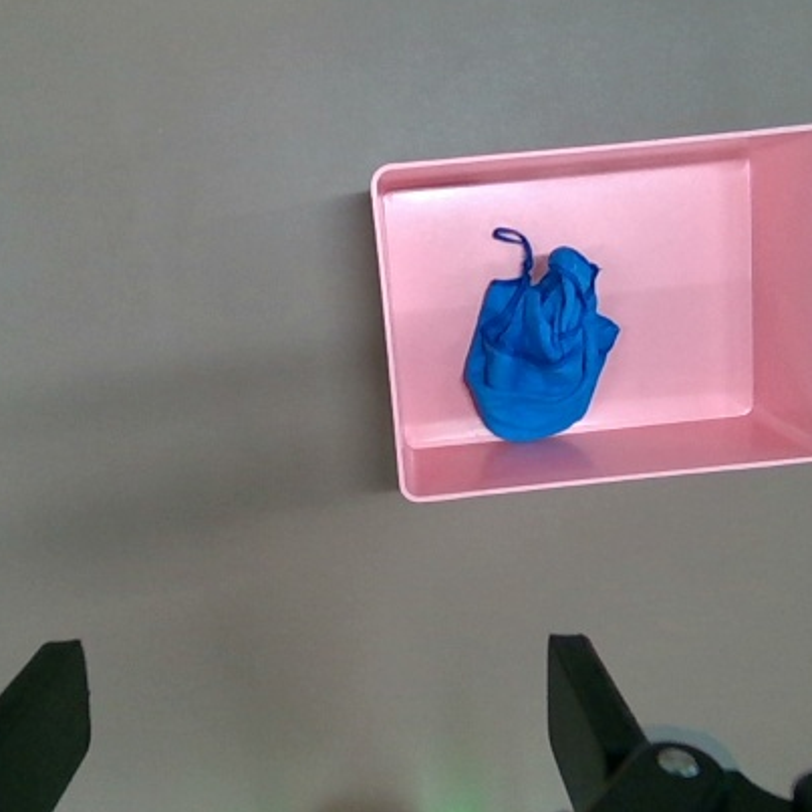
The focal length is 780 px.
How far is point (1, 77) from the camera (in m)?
0.604
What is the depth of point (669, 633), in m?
0.697
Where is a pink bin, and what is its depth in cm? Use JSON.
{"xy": [708, 232], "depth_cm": 63.1}
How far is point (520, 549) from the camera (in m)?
0.681
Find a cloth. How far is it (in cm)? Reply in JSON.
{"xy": [540, 339], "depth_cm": 62.8}
